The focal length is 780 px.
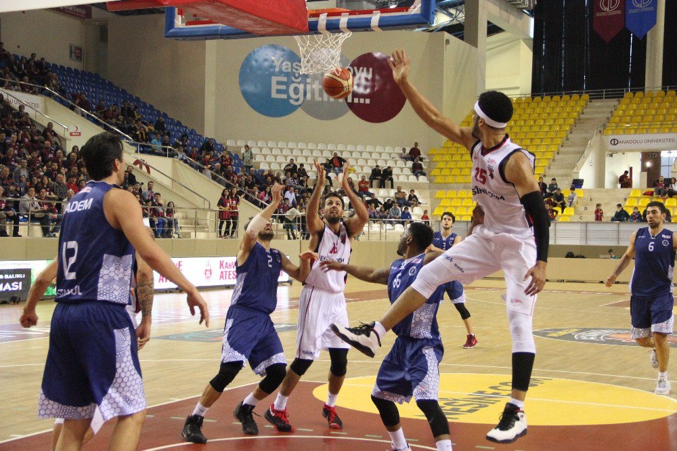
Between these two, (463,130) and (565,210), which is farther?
(565,210)

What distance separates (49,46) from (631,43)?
26.4 m

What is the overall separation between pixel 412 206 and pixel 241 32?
13.6 meters

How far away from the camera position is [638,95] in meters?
33.8

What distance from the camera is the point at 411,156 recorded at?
3231 centimetres

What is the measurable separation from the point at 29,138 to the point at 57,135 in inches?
89.7

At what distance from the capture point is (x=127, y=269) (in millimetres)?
3920

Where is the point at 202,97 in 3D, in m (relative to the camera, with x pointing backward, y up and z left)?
(-30.08, 4.91, 5.24)

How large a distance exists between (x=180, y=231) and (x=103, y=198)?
16893 mm

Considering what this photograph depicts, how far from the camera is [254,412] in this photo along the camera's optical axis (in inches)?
273

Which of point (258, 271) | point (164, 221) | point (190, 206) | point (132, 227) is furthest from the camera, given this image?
point (190, 206)

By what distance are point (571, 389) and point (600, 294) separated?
1382 cm

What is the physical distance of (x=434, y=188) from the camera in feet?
104

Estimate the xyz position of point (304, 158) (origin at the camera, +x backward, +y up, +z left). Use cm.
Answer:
(-3003, 259, 131)

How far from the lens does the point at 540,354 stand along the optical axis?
10.8m

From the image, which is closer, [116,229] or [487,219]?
[116,229]

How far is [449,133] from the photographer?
4941 millimetres

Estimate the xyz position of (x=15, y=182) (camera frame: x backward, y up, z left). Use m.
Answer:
(-17.77, 0.98, 7.32)

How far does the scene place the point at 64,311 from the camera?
383 centimetres

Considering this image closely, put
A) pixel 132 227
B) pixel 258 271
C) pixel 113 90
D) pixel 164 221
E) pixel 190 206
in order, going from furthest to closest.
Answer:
pixel 113 90
pixel 190 206
pixel 164 221
pixel 258 271
pixel 132 227

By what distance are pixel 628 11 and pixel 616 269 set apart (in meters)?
25.9

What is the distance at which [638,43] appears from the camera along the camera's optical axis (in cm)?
3759

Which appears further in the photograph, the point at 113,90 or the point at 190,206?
the point at 113,90
